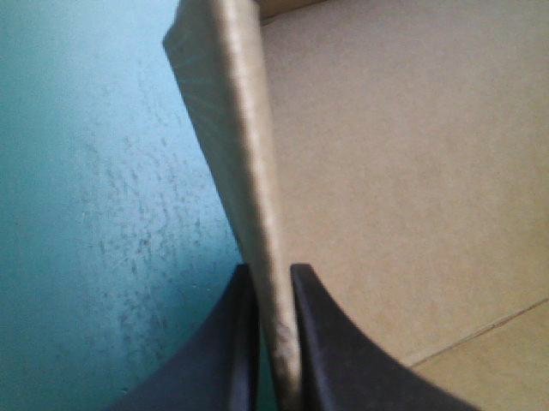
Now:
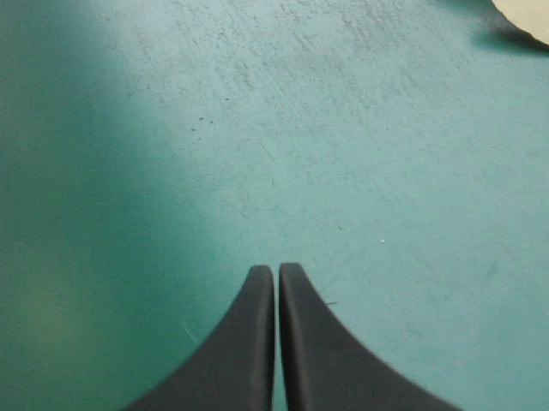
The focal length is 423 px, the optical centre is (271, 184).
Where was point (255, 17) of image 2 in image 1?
[184, 224]
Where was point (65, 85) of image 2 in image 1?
out of view
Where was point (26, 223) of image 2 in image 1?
out of view
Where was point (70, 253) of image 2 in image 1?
out of view
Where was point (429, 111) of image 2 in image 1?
out of view
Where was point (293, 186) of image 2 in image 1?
out of view
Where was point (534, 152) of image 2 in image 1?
out of view
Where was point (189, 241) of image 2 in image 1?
out of view
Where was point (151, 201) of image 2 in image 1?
out of view
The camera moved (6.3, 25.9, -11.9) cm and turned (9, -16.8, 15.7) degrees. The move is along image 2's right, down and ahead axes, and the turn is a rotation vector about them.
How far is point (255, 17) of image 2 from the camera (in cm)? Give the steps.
In image 1: (184, 224)
Lens distortion: small
With the camera's turn undone = (184, 224) rotated by (-9, 16.8, -15.7) degrees = (331, 297)
Parallax in y = 297 - 17 = 280 px
Pixels from centre = 297 - 184 = 113 px
Depth = (focal length * move down - pixels from centre * move ahead) / parallax = (423 * 25.9 - 113 * (-11.9)) / 280 = (10955.7 - (-1344.7)) / 280 = 12300.4 / 280 = 43.9 cm
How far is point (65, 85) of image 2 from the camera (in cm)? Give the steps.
In image 1: out of view, so can't triangulate
Depth by eye ~ 41.3 cm
